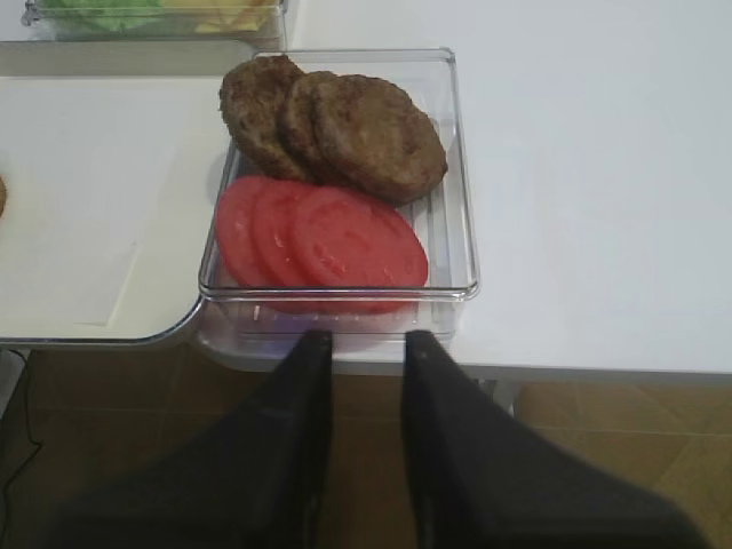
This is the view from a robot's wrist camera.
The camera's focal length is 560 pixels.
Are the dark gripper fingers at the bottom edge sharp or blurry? Blurry
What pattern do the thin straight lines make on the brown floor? A tile grid
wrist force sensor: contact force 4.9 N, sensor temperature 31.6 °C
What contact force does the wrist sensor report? The wrist sensor reports a contact force of 4.9 N.
The point at (176, 344): how much farther than the point at (183, 455) in centimeters? No need to be exact. Format: JSON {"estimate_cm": 23}
Check which of the counter at (595, 172) and the point at (440, 397) is farther from the camera. Format: JSON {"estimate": "counter at (595, 172)"}
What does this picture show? A clear container of browned patties and red tomato slices sits on a white surface, with dark gripper fingers in front and a brown tiled floor below.
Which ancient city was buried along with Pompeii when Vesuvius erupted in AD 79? Herculaneum
